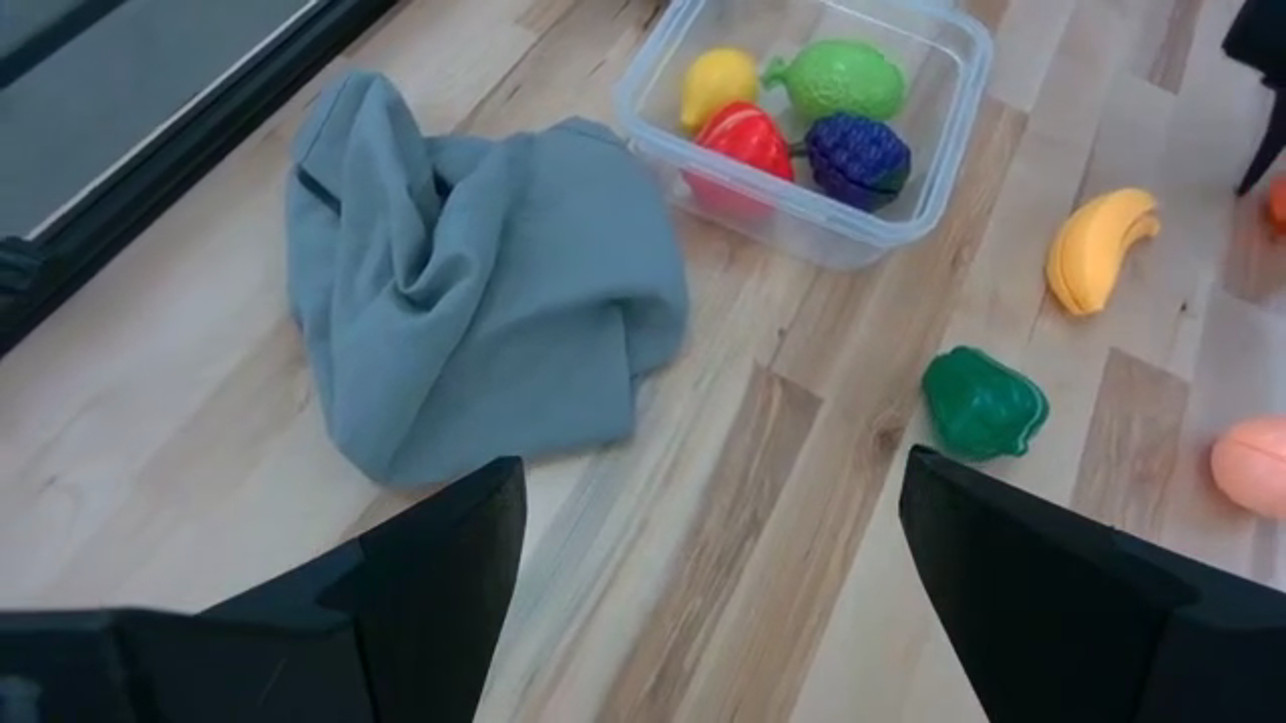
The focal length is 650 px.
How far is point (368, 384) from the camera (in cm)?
26.3
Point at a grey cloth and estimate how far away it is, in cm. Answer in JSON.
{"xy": [489, 290], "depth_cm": 29.0}
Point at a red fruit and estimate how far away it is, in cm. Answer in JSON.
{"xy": [738, 133], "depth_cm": 33.6}
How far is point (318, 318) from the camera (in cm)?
29.9
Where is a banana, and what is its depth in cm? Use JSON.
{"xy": [1114, 219], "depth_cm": 36.2}
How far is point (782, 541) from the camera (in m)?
0.306
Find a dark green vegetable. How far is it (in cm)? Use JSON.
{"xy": [989, 408], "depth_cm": 30.1}
